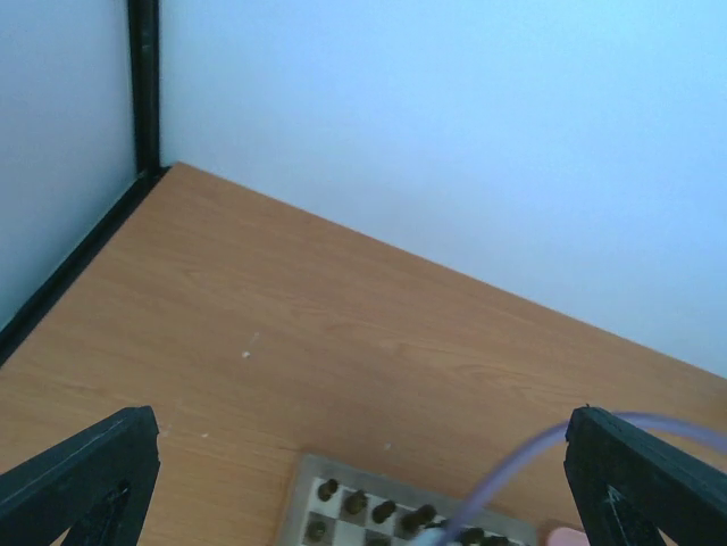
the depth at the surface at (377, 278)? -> Maybe 700mm.
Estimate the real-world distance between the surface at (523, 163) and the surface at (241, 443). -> The distance is about 499mm.
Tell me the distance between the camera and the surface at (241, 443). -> Roughly 481mm.
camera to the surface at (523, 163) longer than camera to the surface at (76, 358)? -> yes
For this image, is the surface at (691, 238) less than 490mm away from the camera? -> no
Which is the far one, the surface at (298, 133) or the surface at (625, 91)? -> Looks like the surface at (298, 133).
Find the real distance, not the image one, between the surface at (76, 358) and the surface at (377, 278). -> Roughly 412mm.
